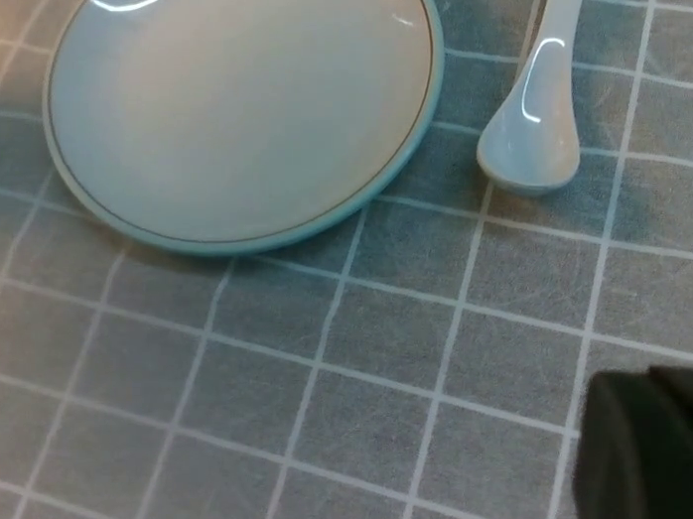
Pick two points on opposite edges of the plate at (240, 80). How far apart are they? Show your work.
Actual span ≈ 18.3 cm
Edges: (52, 156), (435, 9)
Span in the image = √((435 - 52)² + (156 - 9)²) = 410 px
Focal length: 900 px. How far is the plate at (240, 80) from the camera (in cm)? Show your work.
Depth = focal length · actual span / span in the image = 900 · 18.3 / 410 = 40.2 cm
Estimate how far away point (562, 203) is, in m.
0.371
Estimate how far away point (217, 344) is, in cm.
36.9
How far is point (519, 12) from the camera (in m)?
0.413
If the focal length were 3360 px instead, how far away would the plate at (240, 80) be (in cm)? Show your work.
Depth = focal length · actual span / span in the image = 3360 · 18.3 / 410 = 150.0 cm
